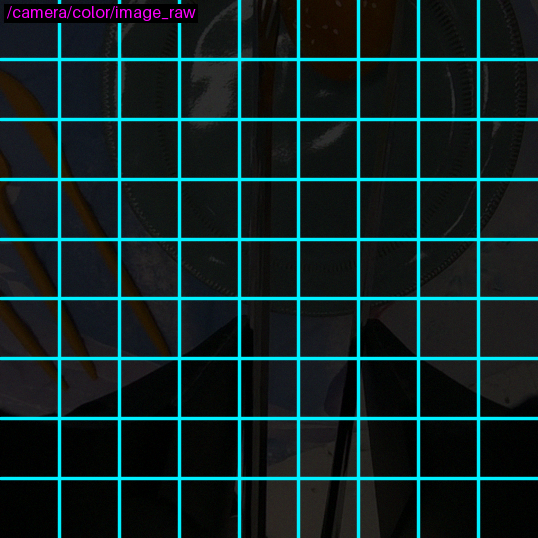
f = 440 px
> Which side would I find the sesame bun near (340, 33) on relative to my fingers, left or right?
Right.
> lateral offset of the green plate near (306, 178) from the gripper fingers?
Left by 0.2 inches.
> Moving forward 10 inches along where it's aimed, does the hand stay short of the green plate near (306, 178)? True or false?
False.
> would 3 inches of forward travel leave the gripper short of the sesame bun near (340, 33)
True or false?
True.
